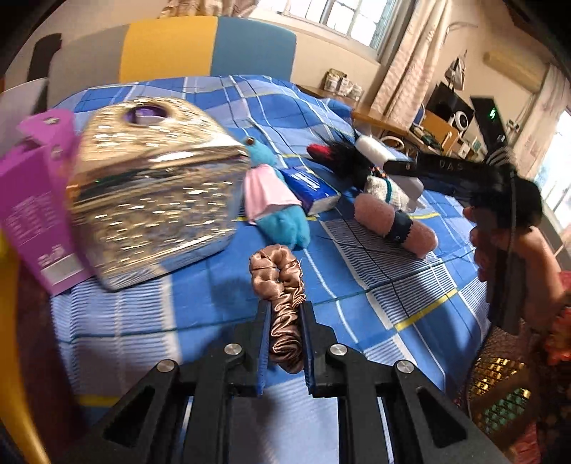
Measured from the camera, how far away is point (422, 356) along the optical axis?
0.162 m

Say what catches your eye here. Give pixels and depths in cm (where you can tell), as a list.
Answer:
- Tempo tissue pack (309, 186): 26.0 cm
- dark band (396, 225)
- brown satin scrunchie (279, 282): 12.1 cm
- silver embossed tissue box (150, 188): 10.0 cm
- purple carton (35, 215)

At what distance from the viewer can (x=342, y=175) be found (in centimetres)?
30.6

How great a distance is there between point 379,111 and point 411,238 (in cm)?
154.6

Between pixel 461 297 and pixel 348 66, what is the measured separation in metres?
1.563

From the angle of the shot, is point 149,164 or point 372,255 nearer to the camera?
point 149,164

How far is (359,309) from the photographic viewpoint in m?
0.186

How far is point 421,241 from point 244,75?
852mm

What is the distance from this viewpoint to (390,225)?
0.831ft

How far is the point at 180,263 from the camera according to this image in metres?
0.160

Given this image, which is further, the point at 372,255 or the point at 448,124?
the point at 448,124

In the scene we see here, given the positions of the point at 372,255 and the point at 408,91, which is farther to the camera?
the point at 408,91

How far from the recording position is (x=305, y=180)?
0.878 ft

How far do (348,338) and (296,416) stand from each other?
0.251 ft

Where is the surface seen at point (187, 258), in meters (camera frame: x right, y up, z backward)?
(-0.075, -0.007, -0.161)

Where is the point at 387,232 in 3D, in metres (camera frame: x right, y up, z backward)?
(0.133, 0.022, -0.258)

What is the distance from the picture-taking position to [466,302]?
23.4 cm

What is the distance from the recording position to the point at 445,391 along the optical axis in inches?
5.50
